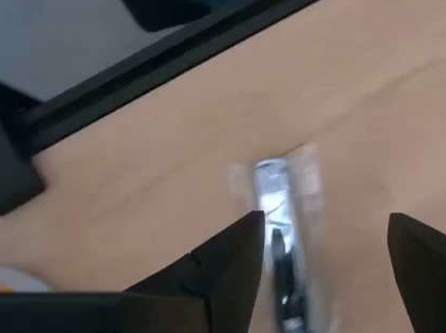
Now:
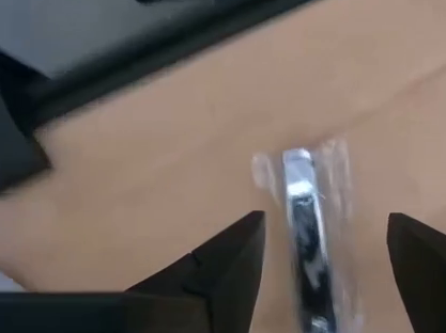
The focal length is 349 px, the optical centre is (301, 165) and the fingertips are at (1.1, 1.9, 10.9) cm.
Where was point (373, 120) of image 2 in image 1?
[343, 125]
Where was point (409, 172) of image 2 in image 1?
[379, 173]
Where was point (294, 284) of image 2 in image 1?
[271, 286]
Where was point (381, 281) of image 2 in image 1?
[356, 282]
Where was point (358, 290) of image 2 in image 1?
[334, 292]
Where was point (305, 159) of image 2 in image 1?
[277, 166]
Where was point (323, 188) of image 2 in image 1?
[296, 192]
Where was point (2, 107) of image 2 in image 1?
[2, 135]
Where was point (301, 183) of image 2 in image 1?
[273, 189]
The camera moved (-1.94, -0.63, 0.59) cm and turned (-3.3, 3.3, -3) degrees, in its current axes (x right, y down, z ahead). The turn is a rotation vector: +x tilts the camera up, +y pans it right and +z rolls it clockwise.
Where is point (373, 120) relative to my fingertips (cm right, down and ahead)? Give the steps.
Same point in image 1: (343, 125)
Lens distortion: small
With the camera's turn undone = (343, 125) rotated by (3.3, -3.3, 3) degrees = (326, 106)
Parallax in x = 326 - 373 = -47 px
Pixels from centre = 326 - 301 = 25 px
Depth = (focal length * move right - pixels from centre * move ahead) / parallax = (349 * (-1.94) - 25 * 0.59) / (-47) = (-677.06 - 14.75) / (-47) = -691.81 / (-47) = 14.7 cm
Right of the camera = (x - centre x) * depth / focal length = (373 - 301) * 14.7 / 349 = 3.0 cm
Down from the camera = (y - centre y) * depth / focal length = (120 - 165) * 14.7 / 349 = -1.9 cm
From the fingertips = (right, down, depth) - fingertips = (3.0, -1.9, 14.7) - (1.1, 1.9, 10.9) = (1.9, -3.8, 3.8) cm
Would closing now pinch that exact spot? no
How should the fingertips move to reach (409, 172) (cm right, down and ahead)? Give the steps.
Same point in image 1: (379, 173)
Lens distortion: small
With the camera's turn undone = (379, 173) rotated by (3.3, -3.3, 3) degrees = (358, 156)
Parallax in x = 358 - 409 = -51 px
Pixels from centre = 358 - 301 = 57 px
Depth = (focal length * move right - pixels from centre * move ahead) / parallax = (349 * (-1.94) - 57 * 0.59) / (-51) = (-677.06 - 33.63) / (-51) = -710.69 / (-51) = 13.9 cm
Right of the camera = (x - centre x) * depth / focal length = (409 - 301) * 13.9 / 349 = 4.3 cm
Down from the camera = (y - centre y) * depth / focal length = (172 - 165) * 13.9 / 349 = 0.3 cm
From the fingertips = (right, down, depth) - fingertips = (4.3, 0.3, 13.9) - (1.1, 1.9, 10.9) = (3.2, -1.6, 3.0) cm
Would closing now pinch that exact spot? no
